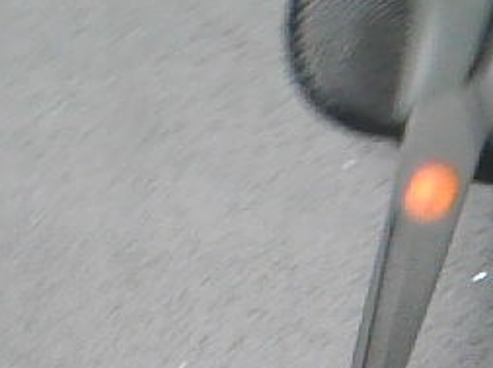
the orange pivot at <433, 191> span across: 1.1 cm
